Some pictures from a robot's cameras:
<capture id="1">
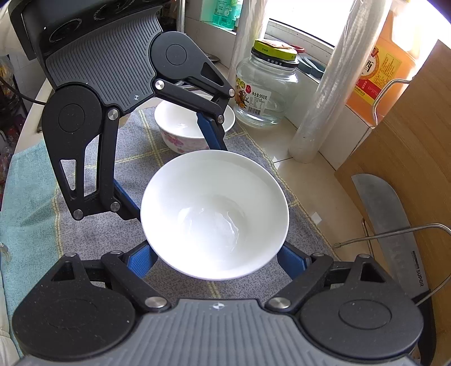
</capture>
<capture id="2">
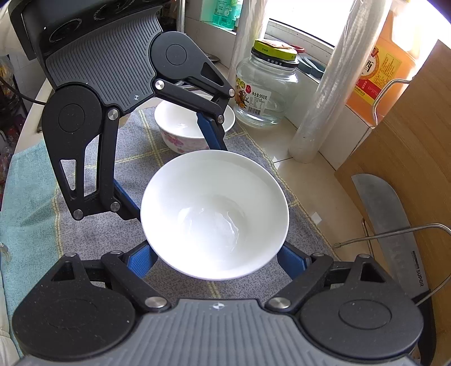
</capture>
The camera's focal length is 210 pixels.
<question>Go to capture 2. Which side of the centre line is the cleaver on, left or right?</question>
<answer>right</answer>
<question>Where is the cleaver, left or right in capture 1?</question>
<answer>right</answer>
